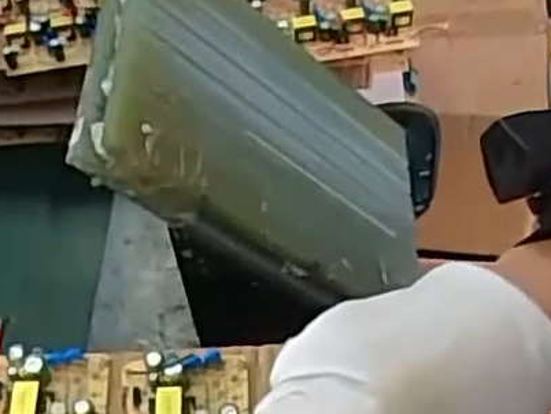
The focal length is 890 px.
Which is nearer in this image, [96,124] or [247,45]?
[96,124]

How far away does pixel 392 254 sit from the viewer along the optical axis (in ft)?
1.866

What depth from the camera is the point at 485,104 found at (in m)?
1.039

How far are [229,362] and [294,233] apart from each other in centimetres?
15.1

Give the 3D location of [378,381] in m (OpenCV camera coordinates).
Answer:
(0.034, 0.057, 0.290)

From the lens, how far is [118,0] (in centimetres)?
49.8

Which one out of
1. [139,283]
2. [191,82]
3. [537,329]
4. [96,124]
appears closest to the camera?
[537,329]

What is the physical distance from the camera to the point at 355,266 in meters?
0.528

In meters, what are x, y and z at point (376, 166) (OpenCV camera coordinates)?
(0.068, -0.027, 0.607)

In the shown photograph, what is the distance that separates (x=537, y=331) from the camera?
306 mm

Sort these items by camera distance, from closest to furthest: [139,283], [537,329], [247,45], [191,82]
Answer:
[537,329]
[191,82]
[247,45]
[139,283]

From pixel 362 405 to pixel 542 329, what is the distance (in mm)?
70

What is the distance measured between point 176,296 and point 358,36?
222 millimetres

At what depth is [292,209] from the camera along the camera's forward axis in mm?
515

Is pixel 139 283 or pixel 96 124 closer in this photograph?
pixel 96 124

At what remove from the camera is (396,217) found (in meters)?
0.594

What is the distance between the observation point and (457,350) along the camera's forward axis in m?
0.300

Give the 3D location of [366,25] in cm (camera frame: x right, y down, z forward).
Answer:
(6.4, -12.7, 63.1)

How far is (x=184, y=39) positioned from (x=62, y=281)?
0.292m

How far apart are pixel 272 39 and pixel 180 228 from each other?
0.173m

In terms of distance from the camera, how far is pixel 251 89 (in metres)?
0.537

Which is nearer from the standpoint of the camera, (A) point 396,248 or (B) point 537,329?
(B) point 537,329

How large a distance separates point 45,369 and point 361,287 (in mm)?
223
